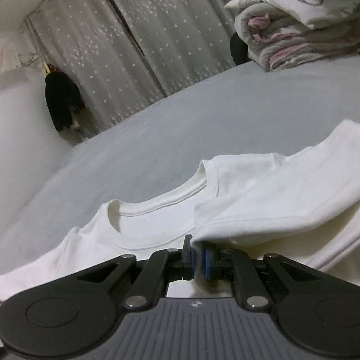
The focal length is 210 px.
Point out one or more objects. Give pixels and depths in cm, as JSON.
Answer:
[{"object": "collar", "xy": [149, 209], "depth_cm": 22.2}, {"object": "dark plush toy", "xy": [62, 100], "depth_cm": 203.9}]

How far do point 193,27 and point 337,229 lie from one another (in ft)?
7.586

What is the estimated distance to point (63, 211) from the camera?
0.400 metres

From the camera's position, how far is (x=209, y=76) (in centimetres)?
198.9

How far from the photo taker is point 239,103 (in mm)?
391

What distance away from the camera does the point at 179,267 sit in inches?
3.54

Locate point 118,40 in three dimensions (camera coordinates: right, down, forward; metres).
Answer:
(-0.718, -1.570, 1.852)

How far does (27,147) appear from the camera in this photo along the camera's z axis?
5.745 ft

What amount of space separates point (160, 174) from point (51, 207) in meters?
0.414

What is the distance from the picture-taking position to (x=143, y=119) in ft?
2.760

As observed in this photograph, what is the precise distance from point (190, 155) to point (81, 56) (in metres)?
2.536

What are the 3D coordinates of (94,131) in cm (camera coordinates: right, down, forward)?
(-111.7, -63.7, 246.2)

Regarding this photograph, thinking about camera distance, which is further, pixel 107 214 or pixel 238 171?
pixel 107 214

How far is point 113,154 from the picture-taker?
563 mm

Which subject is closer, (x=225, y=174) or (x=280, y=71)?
(x=225, y=174)

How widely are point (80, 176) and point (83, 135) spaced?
216.2 cm

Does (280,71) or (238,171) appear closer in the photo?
(238,171)

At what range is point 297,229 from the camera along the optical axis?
0.085m
